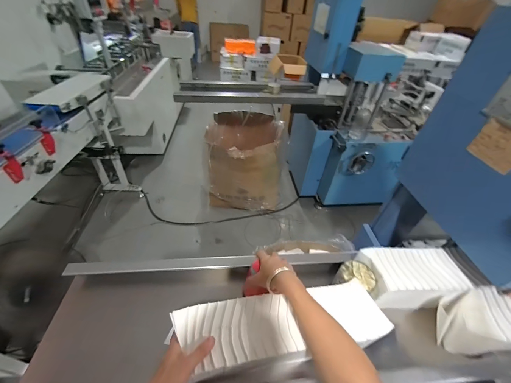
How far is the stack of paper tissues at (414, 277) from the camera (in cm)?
57.7
